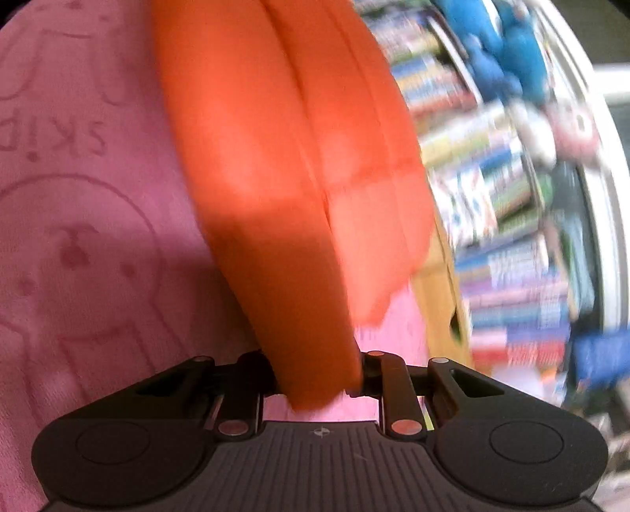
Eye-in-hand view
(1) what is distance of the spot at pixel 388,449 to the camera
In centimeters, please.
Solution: 4.9
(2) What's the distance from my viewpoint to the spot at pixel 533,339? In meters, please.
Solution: 0.460
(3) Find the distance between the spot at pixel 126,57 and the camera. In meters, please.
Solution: 0.094
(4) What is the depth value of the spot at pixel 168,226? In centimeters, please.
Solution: 11.6
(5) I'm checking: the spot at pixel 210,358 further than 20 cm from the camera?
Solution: no
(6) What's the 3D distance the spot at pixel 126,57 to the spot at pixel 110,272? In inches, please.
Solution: 4.4
